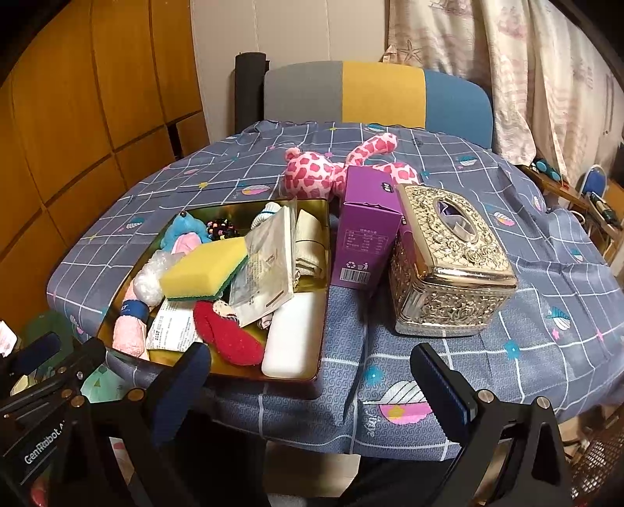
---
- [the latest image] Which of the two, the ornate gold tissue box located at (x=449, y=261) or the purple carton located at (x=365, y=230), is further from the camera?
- The purple carton.
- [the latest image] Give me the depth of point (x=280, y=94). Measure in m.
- 0.898 meters.
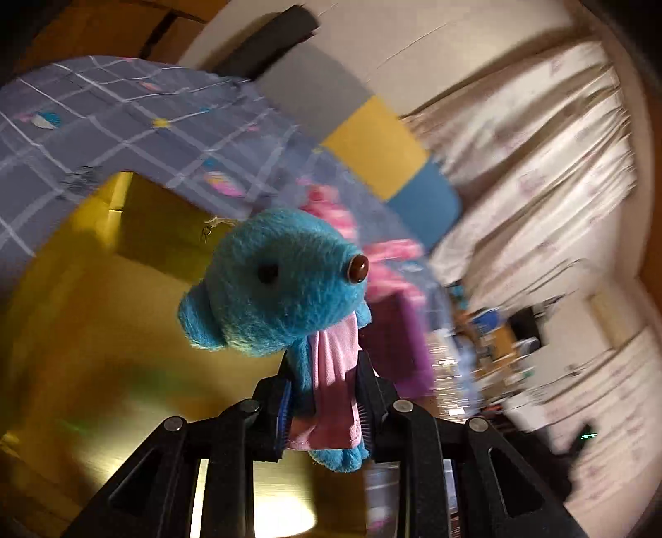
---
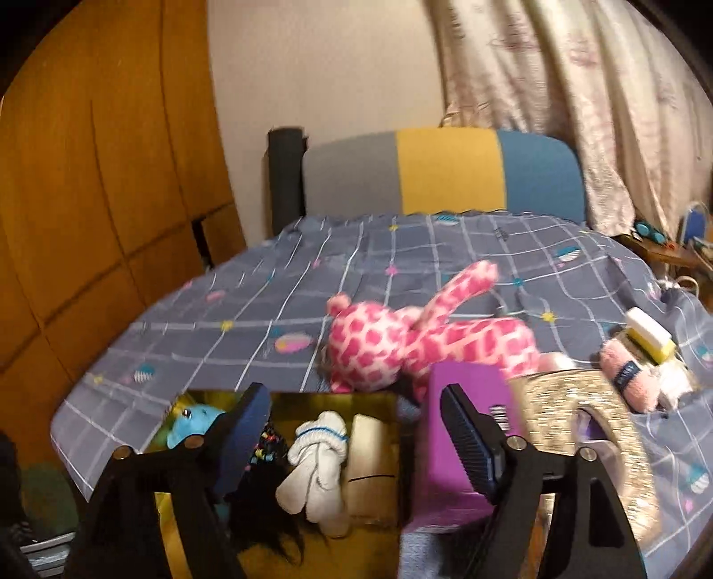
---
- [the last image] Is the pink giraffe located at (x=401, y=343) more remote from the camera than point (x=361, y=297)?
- No.
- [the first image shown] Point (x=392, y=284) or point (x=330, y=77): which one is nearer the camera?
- Point (x=392, y=284).
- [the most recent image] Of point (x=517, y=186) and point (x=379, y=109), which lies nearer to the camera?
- Point (x=517, y=186).
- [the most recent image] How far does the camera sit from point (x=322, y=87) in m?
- 0.921 meters.
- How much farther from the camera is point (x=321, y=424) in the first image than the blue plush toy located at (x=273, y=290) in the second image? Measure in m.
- 0.121 meters.
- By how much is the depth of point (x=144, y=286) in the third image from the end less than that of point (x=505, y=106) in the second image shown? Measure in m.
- 0.555 meters.
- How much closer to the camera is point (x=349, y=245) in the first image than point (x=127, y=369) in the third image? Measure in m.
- 0.187 meters.
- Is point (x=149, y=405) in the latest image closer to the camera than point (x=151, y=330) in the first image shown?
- No.
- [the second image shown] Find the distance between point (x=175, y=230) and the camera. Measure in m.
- 0.218 meters.
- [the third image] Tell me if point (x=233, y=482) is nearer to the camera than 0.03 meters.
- No.
